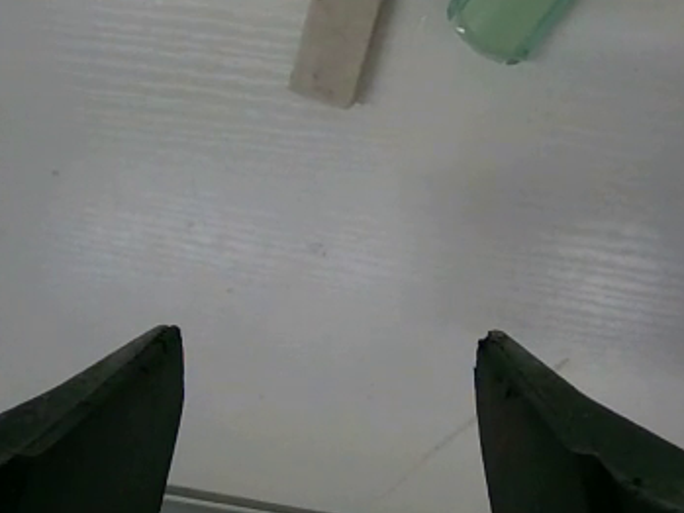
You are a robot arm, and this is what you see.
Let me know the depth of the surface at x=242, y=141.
About 25.9 cm.
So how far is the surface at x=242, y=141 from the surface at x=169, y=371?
About 13.3 cm.
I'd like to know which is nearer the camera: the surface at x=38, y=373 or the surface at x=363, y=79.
The surface at x=363, y=79.
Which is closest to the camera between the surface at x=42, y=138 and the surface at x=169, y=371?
The surface at x=169, y=371.
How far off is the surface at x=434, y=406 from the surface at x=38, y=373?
About 16.4 cm.
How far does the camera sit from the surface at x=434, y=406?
About 28.5 cm.
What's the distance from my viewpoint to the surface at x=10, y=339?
About 31.7 cm.
